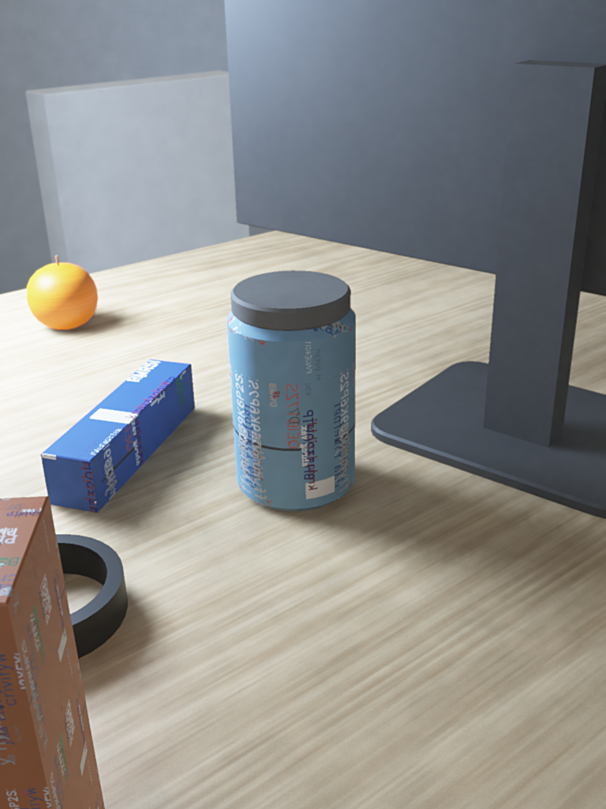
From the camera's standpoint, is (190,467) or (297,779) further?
(190,467)

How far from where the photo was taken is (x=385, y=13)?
2.120ft

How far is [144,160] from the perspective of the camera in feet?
7.796

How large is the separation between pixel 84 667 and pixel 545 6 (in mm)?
499

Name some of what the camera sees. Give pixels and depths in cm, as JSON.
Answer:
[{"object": "jar", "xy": [293, 388], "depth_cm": 56.3}]

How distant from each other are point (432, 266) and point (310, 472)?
567 millimetres

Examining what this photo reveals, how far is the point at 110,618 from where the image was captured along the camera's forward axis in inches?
19.57

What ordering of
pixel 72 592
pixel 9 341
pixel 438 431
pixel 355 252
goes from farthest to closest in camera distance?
pixel 355 252 > pixel 9 341 > pixel 438 431 > pixel 72 592

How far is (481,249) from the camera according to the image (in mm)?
668

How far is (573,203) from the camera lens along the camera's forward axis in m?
0.583

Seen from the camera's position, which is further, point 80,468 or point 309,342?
point 80,468

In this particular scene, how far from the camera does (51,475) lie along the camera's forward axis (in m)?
0.613

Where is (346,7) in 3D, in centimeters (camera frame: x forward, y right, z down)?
(66.4, 3.3, -30.0)

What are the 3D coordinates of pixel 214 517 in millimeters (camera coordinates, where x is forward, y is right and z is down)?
(608, -62, 78)

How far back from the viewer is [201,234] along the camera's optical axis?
257.0 cm

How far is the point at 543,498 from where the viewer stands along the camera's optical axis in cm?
62.0

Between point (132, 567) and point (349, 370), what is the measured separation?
7.50 inches

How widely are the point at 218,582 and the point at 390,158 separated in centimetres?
35.7
